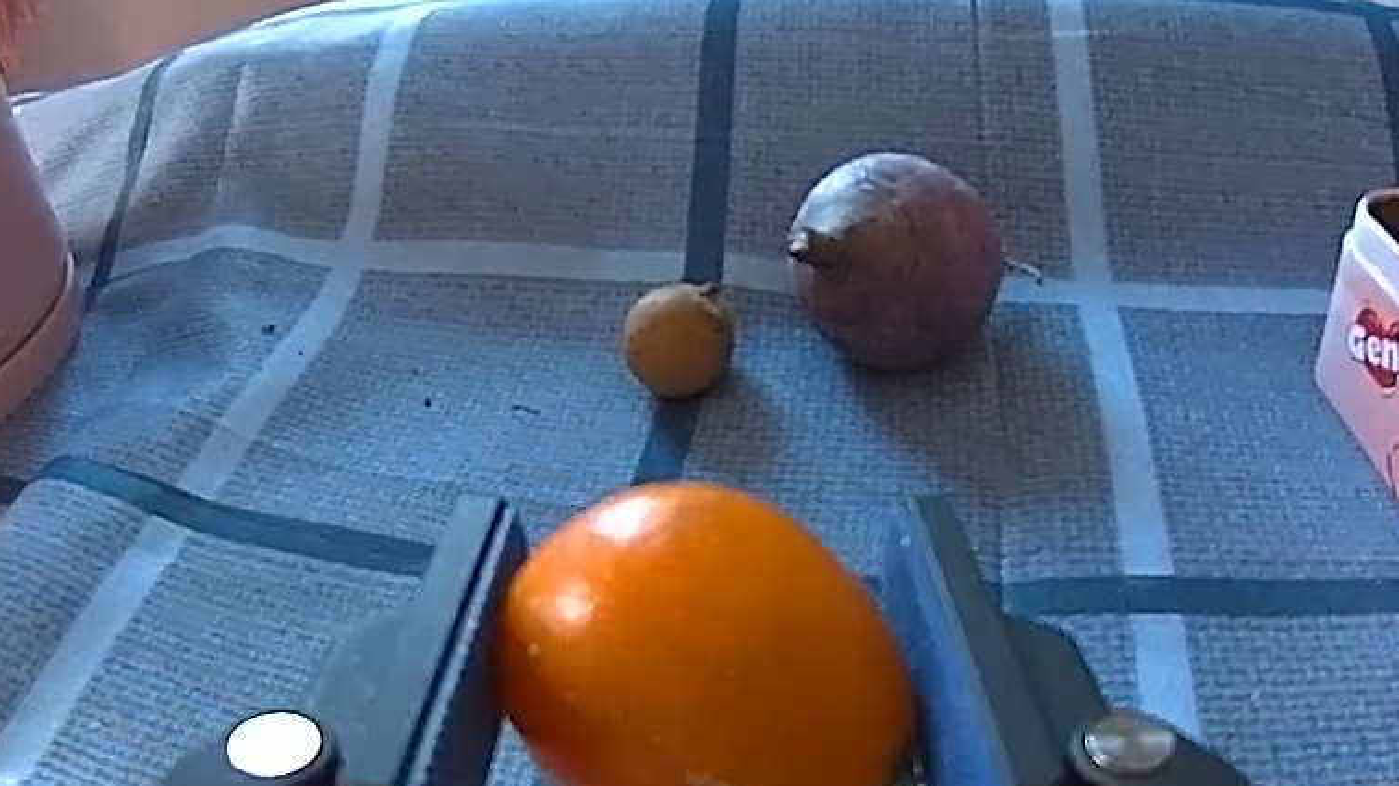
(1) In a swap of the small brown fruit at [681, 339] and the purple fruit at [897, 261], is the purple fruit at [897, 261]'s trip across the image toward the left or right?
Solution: Left.
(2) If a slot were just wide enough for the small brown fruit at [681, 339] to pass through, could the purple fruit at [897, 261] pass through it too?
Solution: No.
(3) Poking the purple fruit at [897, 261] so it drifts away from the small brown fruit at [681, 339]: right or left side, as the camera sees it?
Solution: Left.
